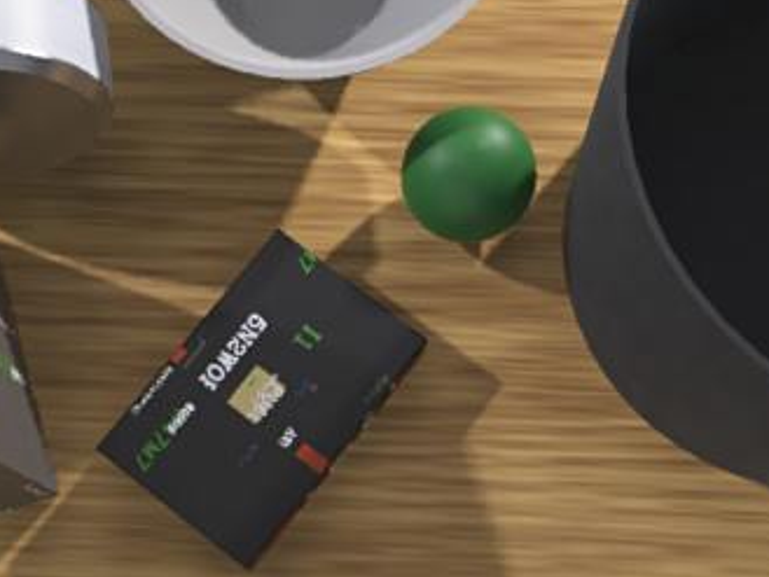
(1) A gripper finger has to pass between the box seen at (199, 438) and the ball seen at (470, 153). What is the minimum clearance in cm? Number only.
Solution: 2.9
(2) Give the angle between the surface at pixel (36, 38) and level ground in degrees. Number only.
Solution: 41
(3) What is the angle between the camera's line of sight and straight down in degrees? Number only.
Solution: 17
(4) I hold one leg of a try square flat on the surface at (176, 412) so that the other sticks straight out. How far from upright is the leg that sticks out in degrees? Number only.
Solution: 0
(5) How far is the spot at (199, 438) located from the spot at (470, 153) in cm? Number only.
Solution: 11.8
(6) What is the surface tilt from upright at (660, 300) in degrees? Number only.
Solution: 3
